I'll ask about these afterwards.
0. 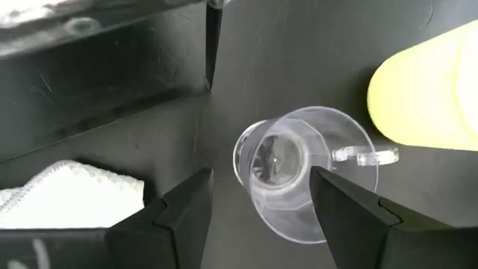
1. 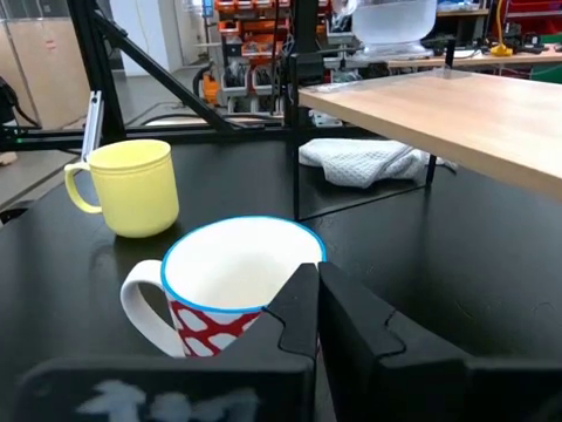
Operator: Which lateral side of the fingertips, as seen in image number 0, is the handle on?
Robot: right
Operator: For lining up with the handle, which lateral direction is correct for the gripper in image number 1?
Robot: left
